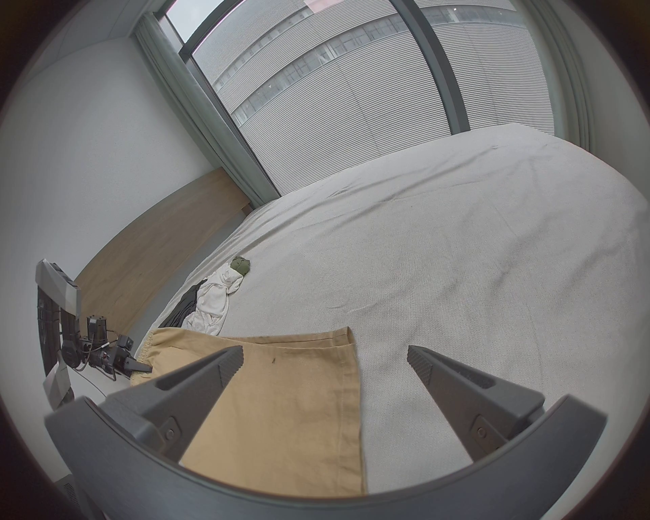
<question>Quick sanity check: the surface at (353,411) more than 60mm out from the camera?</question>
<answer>Yes</answer>
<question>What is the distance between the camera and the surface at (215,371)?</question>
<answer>63mm</answer>
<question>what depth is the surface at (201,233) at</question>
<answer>1010mm</answer>
